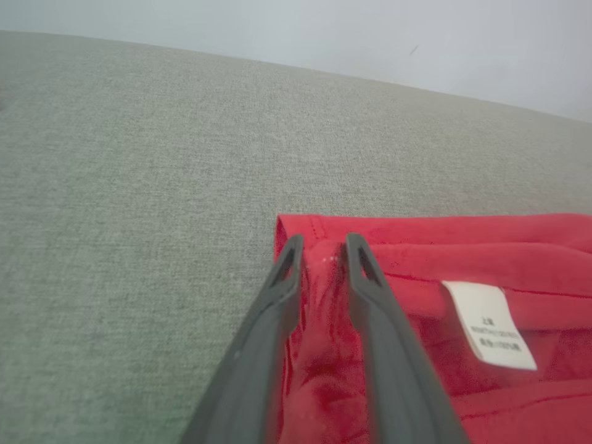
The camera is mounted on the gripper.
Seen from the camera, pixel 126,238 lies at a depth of 0.14 m.
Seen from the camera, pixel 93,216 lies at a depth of 0.14 m.
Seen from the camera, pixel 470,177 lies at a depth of 0.21 m.
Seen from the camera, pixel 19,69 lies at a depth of 0.23 m.
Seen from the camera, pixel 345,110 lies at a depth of 0.25 m.
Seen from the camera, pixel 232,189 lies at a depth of 0.17 m.
